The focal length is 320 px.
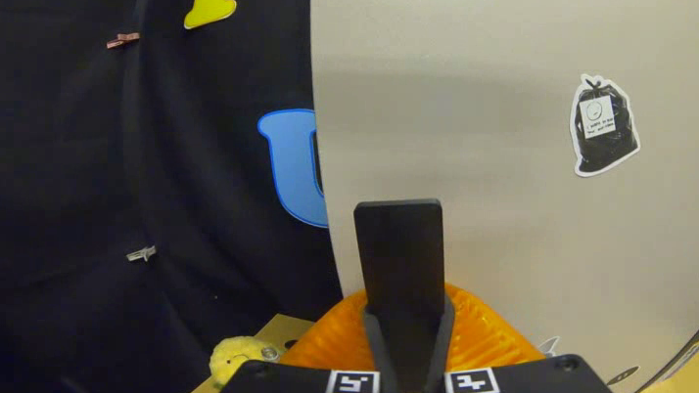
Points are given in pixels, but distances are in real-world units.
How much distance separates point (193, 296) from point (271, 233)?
0.43m

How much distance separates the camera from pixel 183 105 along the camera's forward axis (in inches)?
30.94

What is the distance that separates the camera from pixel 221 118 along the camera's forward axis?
2.506ft

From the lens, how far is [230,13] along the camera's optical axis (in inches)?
25.81

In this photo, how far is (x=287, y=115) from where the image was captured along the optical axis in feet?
2.21

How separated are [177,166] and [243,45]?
0.43 meters

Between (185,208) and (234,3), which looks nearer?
(234,3)

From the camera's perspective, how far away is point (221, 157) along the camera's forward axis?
803 millimetres

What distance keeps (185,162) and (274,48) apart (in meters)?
0.44

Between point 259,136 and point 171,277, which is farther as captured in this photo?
point 171,277

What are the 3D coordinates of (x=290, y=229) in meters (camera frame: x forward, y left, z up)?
(0.800, 0.151, -0.096)

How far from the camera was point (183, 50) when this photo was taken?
2.405 ft

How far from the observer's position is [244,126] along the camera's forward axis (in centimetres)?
74.9

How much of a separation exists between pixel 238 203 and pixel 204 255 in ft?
0.87

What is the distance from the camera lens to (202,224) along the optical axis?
0.89 m

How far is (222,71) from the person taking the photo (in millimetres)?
718

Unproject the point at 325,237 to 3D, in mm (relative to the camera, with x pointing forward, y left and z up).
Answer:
(774, 60, -113)

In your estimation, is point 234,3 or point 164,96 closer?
point 234,3

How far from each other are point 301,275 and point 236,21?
0.77 meters

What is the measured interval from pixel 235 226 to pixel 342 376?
2.745ft

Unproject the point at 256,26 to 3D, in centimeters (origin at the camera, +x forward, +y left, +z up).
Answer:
(65.0, 24.8, 44.9)
